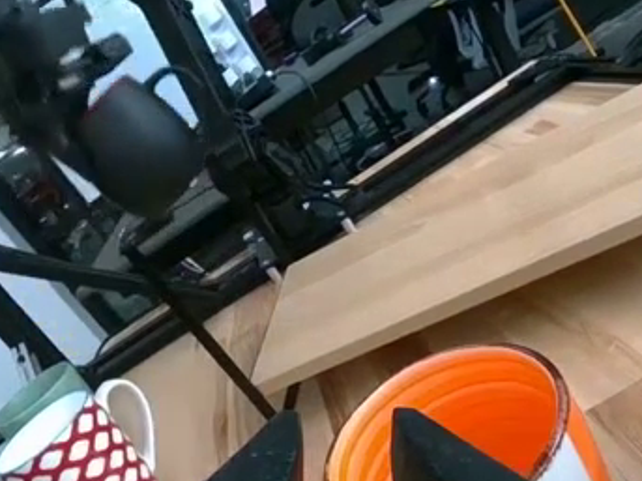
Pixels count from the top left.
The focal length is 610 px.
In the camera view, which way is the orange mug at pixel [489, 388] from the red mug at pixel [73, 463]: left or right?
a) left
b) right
b
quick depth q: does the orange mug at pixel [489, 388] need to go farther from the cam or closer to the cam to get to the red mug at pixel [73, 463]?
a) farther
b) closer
a
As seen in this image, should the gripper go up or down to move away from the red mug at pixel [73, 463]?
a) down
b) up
b
